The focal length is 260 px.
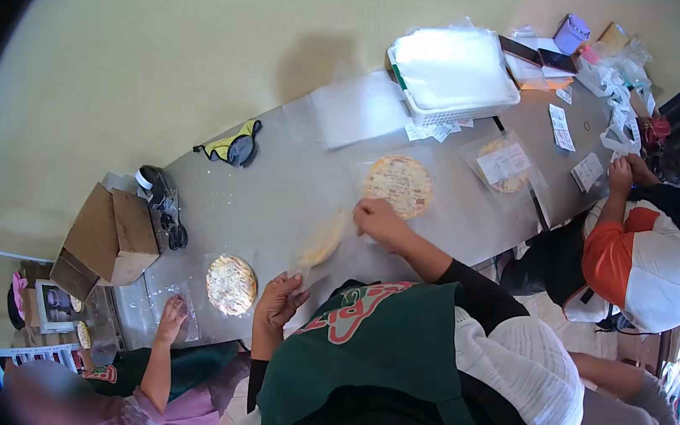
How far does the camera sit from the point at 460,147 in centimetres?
59.8

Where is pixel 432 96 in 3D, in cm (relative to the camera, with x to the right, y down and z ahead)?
(21.2, -27.6, 53.5)

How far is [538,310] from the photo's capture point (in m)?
1.054

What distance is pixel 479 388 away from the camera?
0.490 feet

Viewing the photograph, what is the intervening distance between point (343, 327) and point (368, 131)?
510 millimetres

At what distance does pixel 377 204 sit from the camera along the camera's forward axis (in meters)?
0.418

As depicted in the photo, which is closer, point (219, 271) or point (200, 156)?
point (219, 271)

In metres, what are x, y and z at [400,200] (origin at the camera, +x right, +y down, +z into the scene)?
(0.132, -0.028, 0.554)

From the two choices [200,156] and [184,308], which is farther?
[200,156]

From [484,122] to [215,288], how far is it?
86.6 centimetres

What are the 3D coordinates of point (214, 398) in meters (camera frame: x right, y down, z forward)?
(-0.424, 0.594, 0.599)

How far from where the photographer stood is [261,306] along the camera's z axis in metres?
0.427

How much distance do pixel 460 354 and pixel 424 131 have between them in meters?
0.560

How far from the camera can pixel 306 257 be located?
0.473 m

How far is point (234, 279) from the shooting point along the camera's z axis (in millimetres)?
595

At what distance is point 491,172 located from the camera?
1.807 feet

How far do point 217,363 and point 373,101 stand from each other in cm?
100.0

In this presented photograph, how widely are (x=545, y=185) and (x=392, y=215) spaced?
0.482 meters

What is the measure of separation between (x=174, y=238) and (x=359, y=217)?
0.613 m

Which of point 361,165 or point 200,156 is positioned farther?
point 200,156

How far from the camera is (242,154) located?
0.668m
